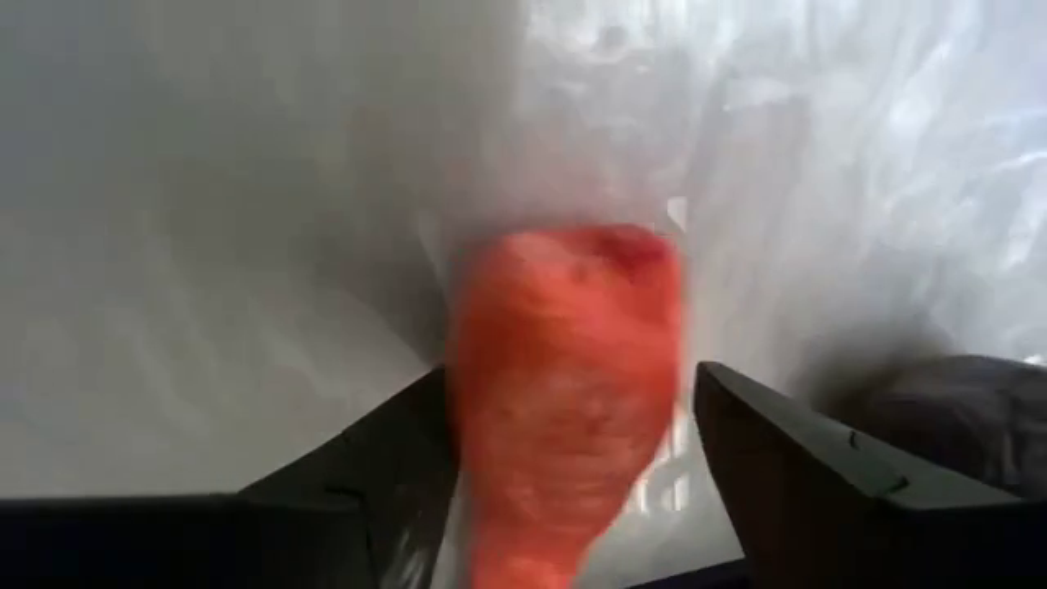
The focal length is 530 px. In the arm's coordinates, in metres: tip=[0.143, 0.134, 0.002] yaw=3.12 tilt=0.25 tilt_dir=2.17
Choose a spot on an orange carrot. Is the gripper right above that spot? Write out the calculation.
Orange carrot: at (563, 408)
Going straight down, the gripper lands at: (576, 387)
Offset right in the image ≈ -0.007 m
Offset up in the image ≈ 0.015 m (measured in the arm's xy plane; from this camera angle, the point appears below the landing spot)
Image right, in the arm's axes = (cos(yaw), sin(yaw)) = (cos(3.12), sin(3.12)) = (-1.000, 0.022)
Image up, in the arm's axes = (-sin(yaw), cos(yaw)) = (-0.022, -1.000)
Move = offset right × image right + offset up × image up = -0.007 × (-1.000, 0.022) + 0.015 × (-0.022, -1.000) = (0.007, -0.015) m
Goal = tip + move = (0.143, 0.134) + (0.007, -0.015) = (0.150, 0.119) m
Distance to move = √(0.007² + (-0.015)²) = 0.017 m
Lined up (within 0.02 m)? 0.017 < 0.02, so yes
